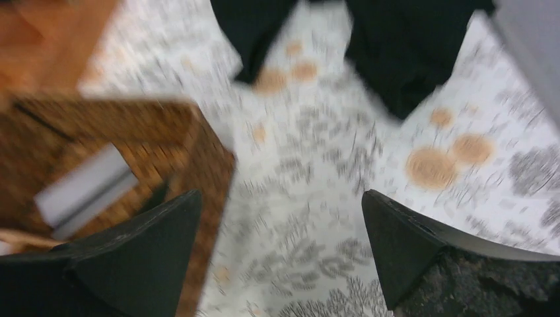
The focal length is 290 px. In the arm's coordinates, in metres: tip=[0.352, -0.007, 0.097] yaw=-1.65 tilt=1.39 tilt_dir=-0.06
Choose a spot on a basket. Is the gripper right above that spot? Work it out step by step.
Basket: pixel (57, 129)
Spot straight below the gripper: (298, 238)
Gap right in the picture ≈ -0.234 m
Gap up in the picture ≈ 0.110 m
Picture right, in the arm's axes = (cos(yaw), sin(yaw)) = (cos(-1.65), sin(-1.65)) = (-0.079, -0.997)
Picture up, in the arm's axes = (-sin(yaw), cos(yaw)) = (0.997, -0.079)
Move = gap right × picture right + gap up × picture up = -0.234 × (-0.079, -0.997) + 0.110 × (0.997, -0.079) = (0.128, 0.225) m
Goal = tip + move = (0.352, -0.007) + (0.128, 0.225) = (0.480, 0.218) m
Distance to move = √(0.128² + 0.225²) = 0.259 m
Lined up (within 0.02 m)? 0.259 ≥ 0.02, so no
